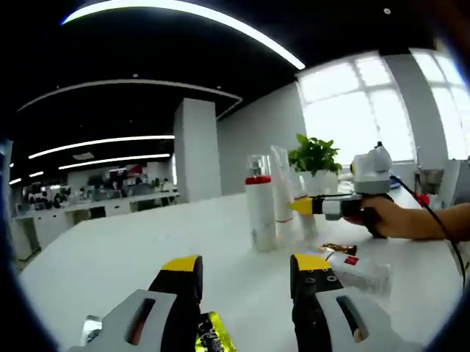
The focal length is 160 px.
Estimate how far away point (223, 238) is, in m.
0.338
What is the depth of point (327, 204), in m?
0.221
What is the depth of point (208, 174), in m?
2.865
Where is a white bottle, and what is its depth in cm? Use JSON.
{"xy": [258, 185], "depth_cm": 25.1}
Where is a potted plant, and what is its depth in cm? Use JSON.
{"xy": [312, 159], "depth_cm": 83.3}
